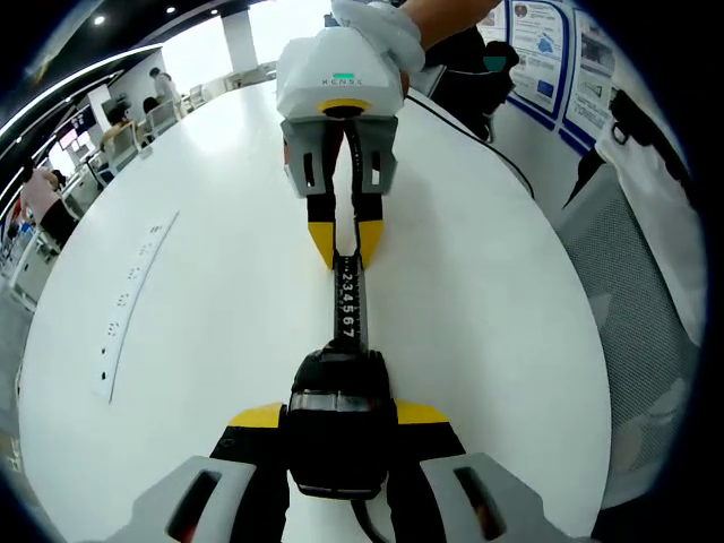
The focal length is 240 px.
What's the distance to pixel x=204, y=425 from the camera position?
A: 27.0 centimetres B: 14.8 centimetres
Answer: B
what is distance of pixel x=417, y=352 to the camera
A: 79.3 centimetres B: 18.0 centimetres C: 166.5 centimetres D: 37.8 centimetres
Answer: B
Which one is less deep in the scene, pixel x=235, y=163 or pixel x=436, y=369?
A: pixel x=436, y=369 B: pixel x=235, y=163
Answer: A
Along the viewing direction, how far away is pixel x=208, y=208?
A: 29.8 centimetres B: 9.8 centimetres C: 17.0 centimetres D: 5.6 centimetres
Answer: A
Guess how far pixel x=413, y=115 is from the lens.
A: 22.2 centimetres B: 48.4 centimetres
Answer: B
Find the depth of pixel x=225, y=360.
A: 18.1 centimetres B: 33.9 centimetres
Answer: A
